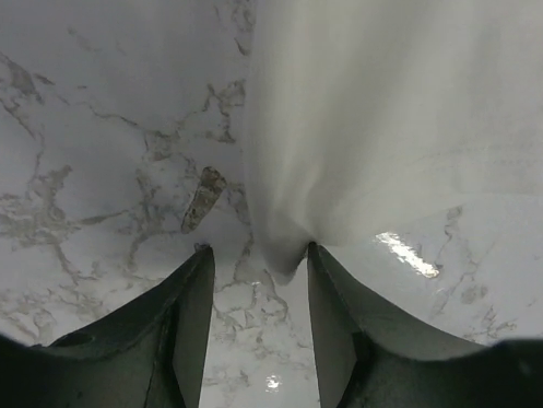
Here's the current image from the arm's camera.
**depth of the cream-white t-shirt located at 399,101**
About 12.3 cm

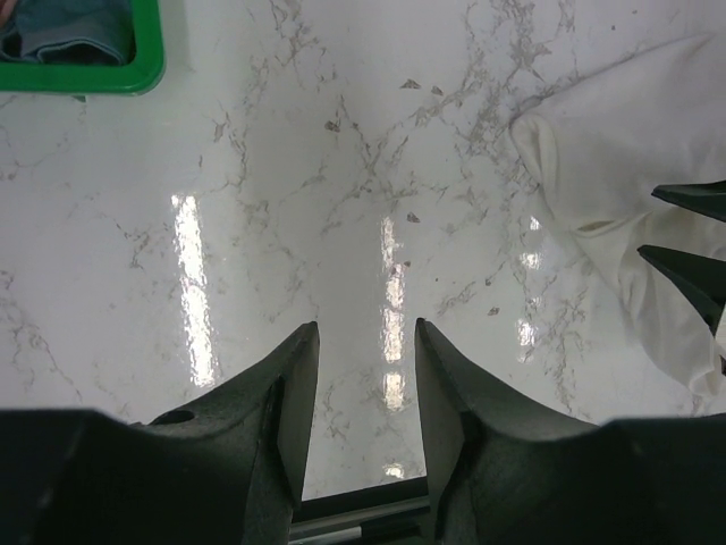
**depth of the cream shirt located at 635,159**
About 30.7 cm

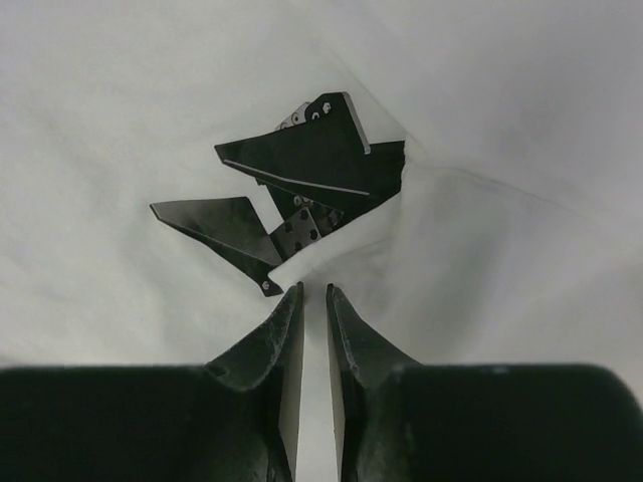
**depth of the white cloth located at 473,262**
About 15.9 cm

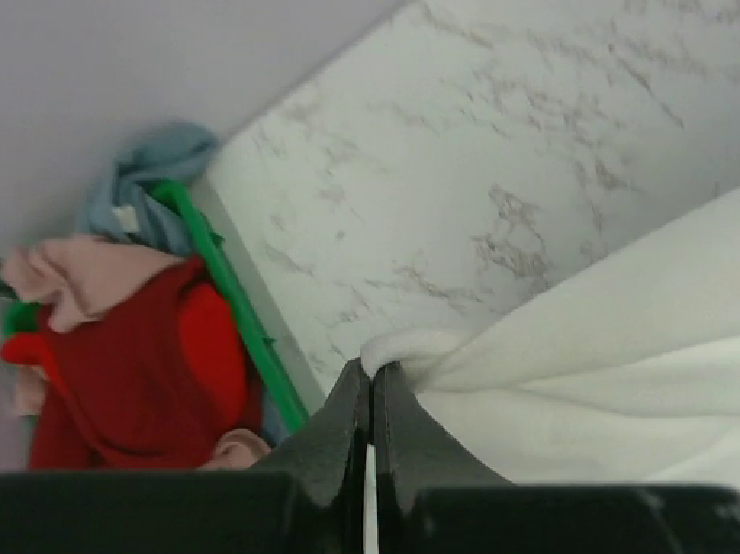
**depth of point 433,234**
About 52.2 cm

